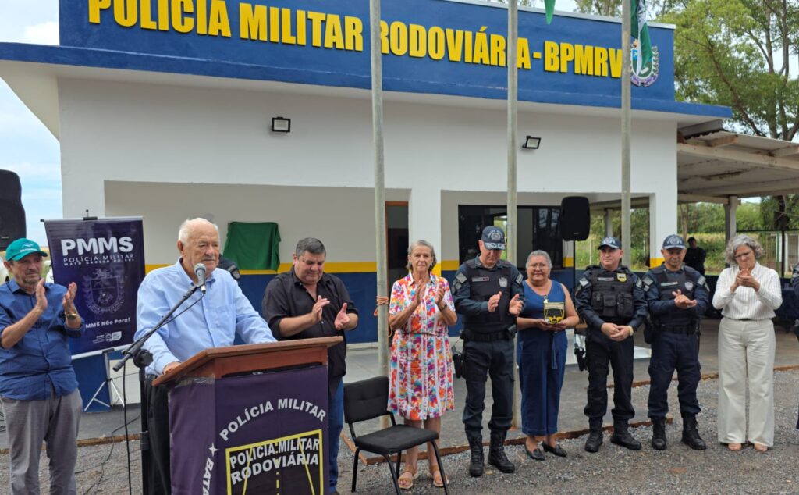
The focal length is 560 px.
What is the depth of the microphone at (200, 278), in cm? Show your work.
Edge pixels: (200, 263), (201, 292)
True span parallel to the image plane ~ 13.7 cm
Span in the image = sqrt((201 - 200)**2 + (292 - 263)**2) = 29 px
Depth = focal length * true span / span in the image = 560 * 13.7 / 29 = 264.6 cm
